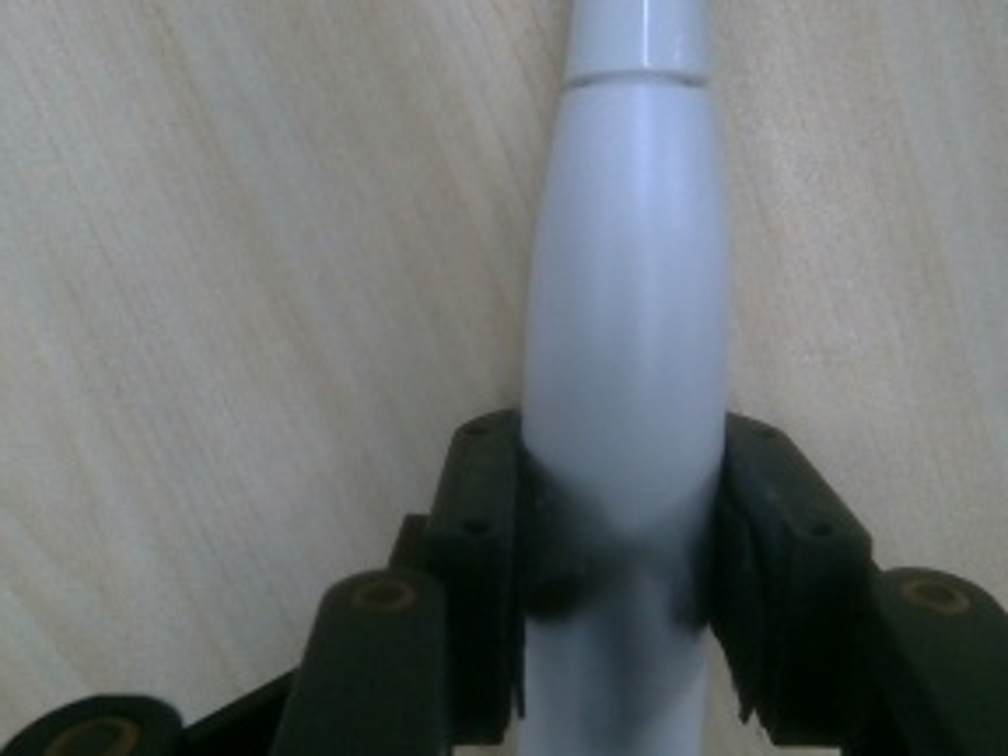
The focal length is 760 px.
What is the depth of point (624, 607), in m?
0.08
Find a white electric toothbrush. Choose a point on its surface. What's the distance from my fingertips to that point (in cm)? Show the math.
Where the fingertips would meet: at (601, 464), depth ≈ 11.2 cm
White electric toothbrush: at (624, 351), depth ≈ 7.5 cm
Ahead = object depth − fingertip depth = 7.5 − 11.2 = -3.7 cm
Right of the fingertips ≈ -0.1 cm
Down from the fingertips ≈ -1.3 cm
Distance = √(ahead² + right² + down²) = √((-3.7)² + (-0.1)² + (-1.3)²) = 3.9 cm
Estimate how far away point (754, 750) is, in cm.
12.6
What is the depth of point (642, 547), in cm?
8.0
